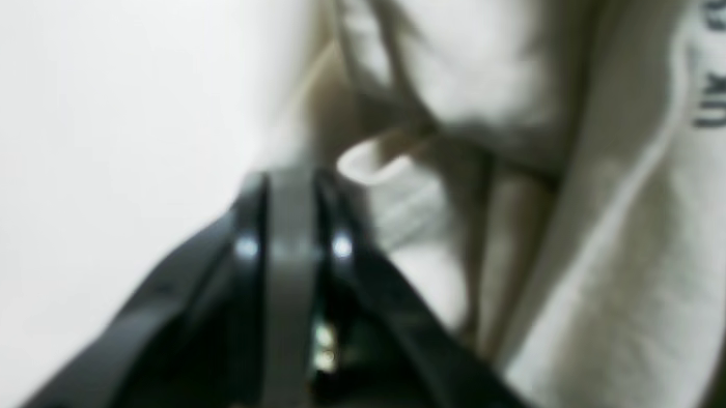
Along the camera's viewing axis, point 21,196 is 9.8 cm out.
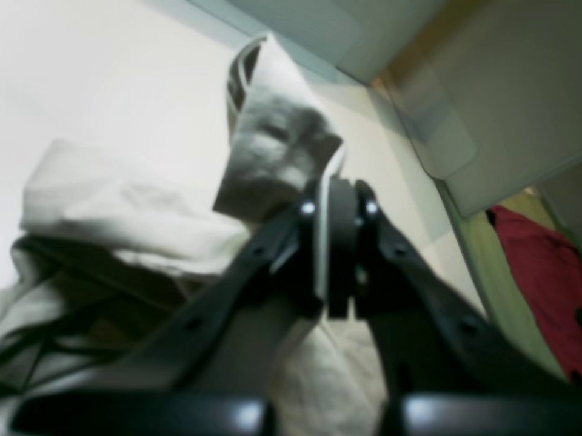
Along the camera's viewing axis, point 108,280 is 23.0 cm out.
